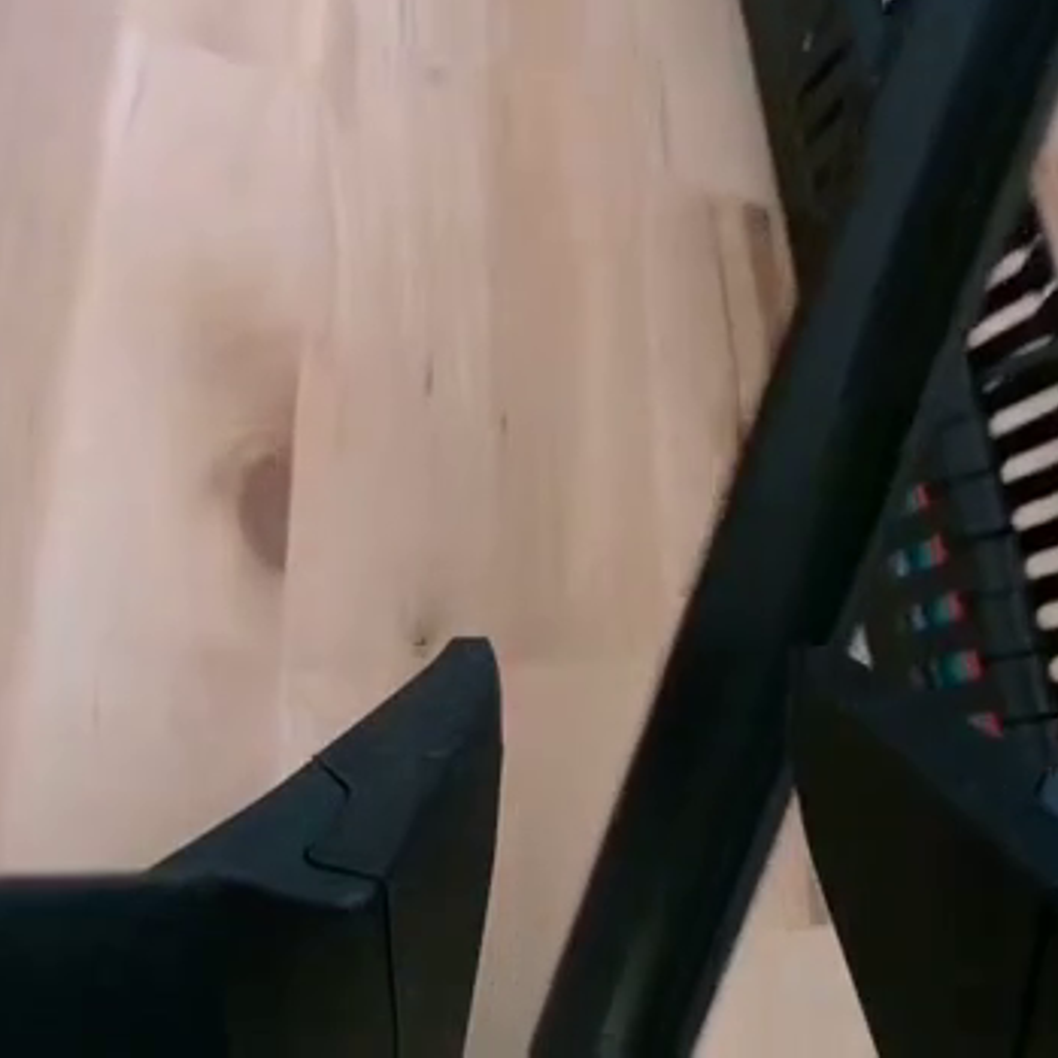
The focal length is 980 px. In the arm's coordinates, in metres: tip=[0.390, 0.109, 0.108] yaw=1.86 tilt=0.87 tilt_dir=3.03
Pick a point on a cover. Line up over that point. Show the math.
Cover: at (810, 513)
Where the gripper would land: (415, 813)
Error right in the image ≈ 0.011 m
Error up in the image ≈ 0.017 m
Image right, in the arm's axes = (cos(yaw), sin(yaw)) = (cos(1.86), sin(1.86)) = (-0.285, 0.958)
Image up, in the arm's axes = (-sin(yaw), cos(yaw)) = (-0.958, -0.285)
Move = error right · image right + error up · image up = 0.011 · (-0.285, 0.958) + 0.017 · (-0.958, -0.285) = (-0.019, 0.006) m
Goal = tip + move = (0.390, 0.109) + (-0.019, 0.006) = (0.371, 0.115) m
Length of the move = √((-0.019)² + 0.006²) = 0.01992 m
Lined up to begin with (within 0.02 m)? 0.01992 < 0.02, so yes
